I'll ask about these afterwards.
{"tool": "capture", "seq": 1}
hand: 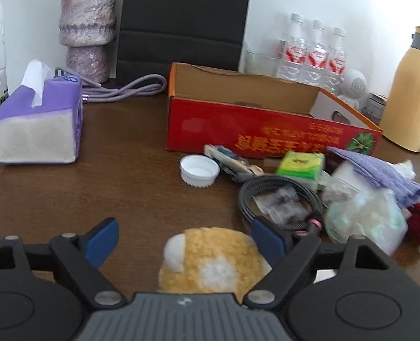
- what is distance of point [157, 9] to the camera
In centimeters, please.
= 43.8
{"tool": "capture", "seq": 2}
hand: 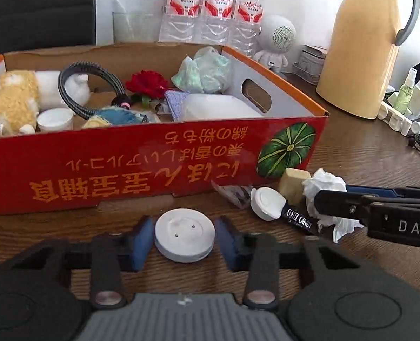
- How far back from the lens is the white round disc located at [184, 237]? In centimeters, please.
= 16.6
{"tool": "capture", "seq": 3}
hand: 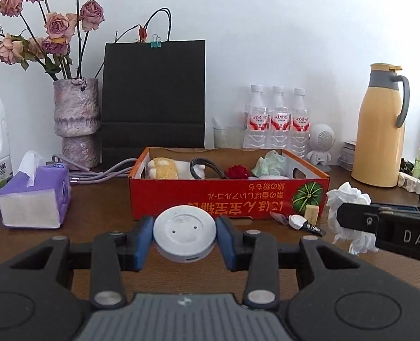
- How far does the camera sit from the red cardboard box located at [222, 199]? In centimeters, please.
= 39.8
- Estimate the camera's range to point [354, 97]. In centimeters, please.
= 73.1
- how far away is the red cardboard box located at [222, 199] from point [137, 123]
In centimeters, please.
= 32.0
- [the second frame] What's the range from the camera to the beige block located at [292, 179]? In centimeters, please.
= 20.2
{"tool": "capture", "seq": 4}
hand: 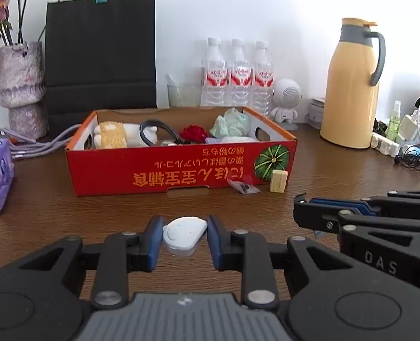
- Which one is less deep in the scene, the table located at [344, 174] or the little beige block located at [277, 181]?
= little beige block
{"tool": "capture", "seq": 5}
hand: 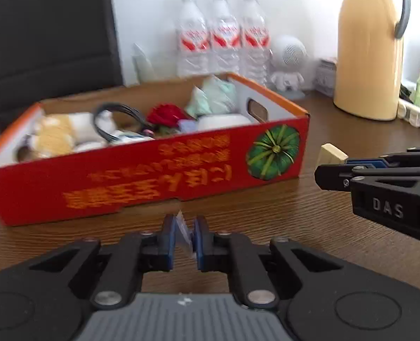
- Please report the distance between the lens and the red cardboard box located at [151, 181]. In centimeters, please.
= 22.3
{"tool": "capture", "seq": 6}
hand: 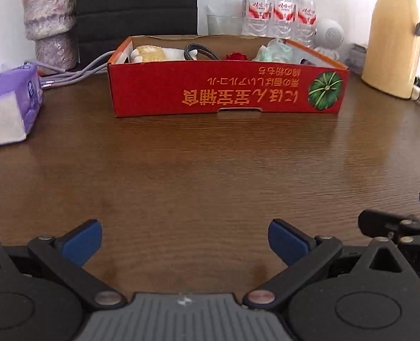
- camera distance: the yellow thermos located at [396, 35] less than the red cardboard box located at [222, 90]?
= No
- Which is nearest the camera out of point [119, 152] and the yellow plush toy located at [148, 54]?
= point [119, 152]
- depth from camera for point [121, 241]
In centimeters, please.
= 16.8
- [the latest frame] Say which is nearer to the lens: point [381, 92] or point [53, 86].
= point [53, 86]
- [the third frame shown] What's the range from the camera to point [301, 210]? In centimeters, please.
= 42.2
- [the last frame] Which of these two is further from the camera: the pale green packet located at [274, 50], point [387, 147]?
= pale green packet located at [274, 50]
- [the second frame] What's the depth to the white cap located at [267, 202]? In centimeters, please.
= 19.9
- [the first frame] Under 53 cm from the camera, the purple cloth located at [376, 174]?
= Yes
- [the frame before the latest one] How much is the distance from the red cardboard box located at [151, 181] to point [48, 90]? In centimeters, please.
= 30.7
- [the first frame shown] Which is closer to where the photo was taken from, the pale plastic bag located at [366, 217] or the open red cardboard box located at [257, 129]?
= pale plastic bag
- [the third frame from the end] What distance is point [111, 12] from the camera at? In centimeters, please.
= 44.6
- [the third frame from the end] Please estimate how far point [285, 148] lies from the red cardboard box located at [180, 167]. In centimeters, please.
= 15.6
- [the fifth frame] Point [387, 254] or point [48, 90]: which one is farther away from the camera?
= point [48, 90]
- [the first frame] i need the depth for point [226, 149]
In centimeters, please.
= 31.6
